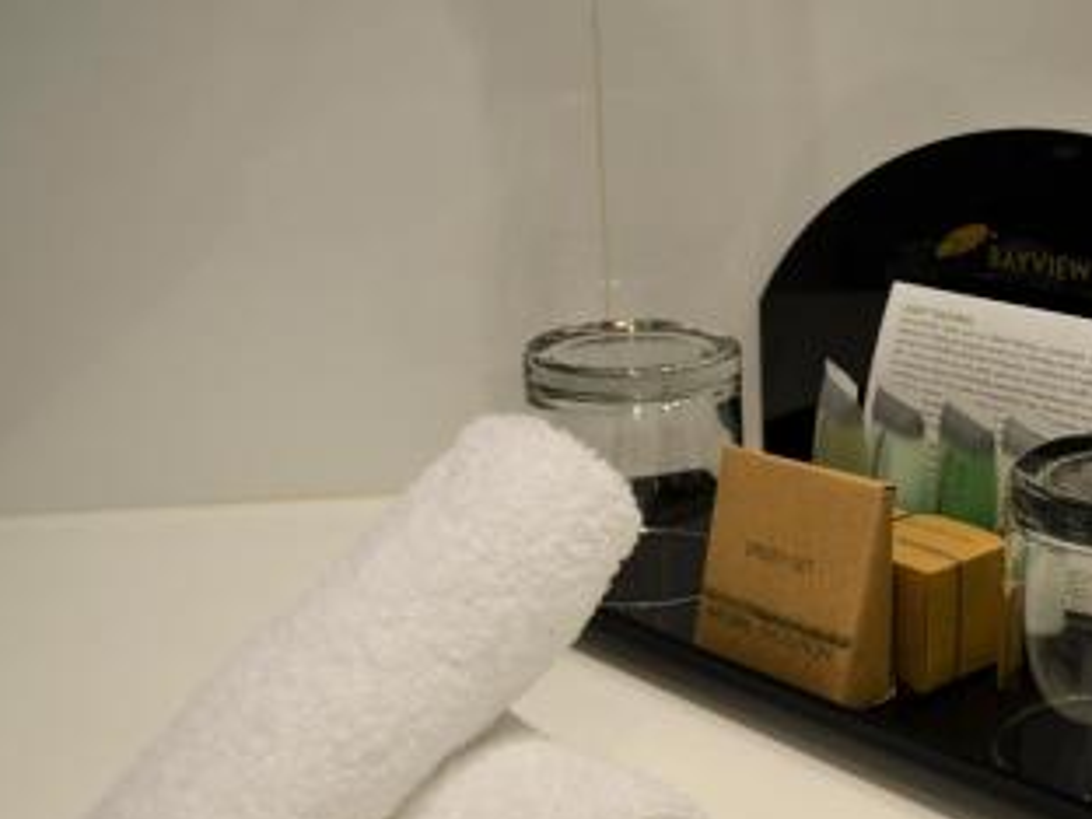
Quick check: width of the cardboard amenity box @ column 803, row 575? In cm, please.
6.5 centimetres wide.
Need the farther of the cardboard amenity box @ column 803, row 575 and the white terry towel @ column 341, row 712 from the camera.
The cardboard amenity box is more distant.
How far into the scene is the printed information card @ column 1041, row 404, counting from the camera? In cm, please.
80.3 centimetres or so.
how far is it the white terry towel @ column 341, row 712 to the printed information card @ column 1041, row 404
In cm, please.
Estimated: 28.2 centimetres.
